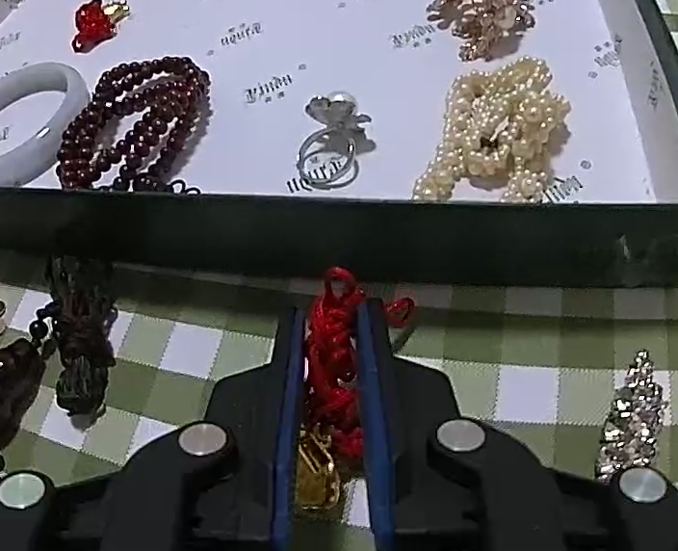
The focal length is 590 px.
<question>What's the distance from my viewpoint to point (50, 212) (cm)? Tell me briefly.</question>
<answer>The range from the camera to point (50, 212) is 15.1 cm.</answer>
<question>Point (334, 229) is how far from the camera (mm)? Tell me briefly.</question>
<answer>In camera coordinates, point (334, 229) has a depth of 136 mm.</answer>
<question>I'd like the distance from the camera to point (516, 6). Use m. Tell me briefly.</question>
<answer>Looking through the camera, point (516, 6) is about 0.196 m away.</answer>
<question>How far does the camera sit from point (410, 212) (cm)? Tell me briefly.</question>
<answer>The camera sees point (410, 212) at a depth of 12.6 cm.</answer>
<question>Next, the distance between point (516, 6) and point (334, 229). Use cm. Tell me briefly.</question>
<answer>As the crow flies, point (516, 6) to point (334, 229) is 12.6 cm.</answer>
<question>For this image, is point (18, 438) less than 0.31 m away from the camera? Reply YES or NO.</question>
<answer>YES</answer>
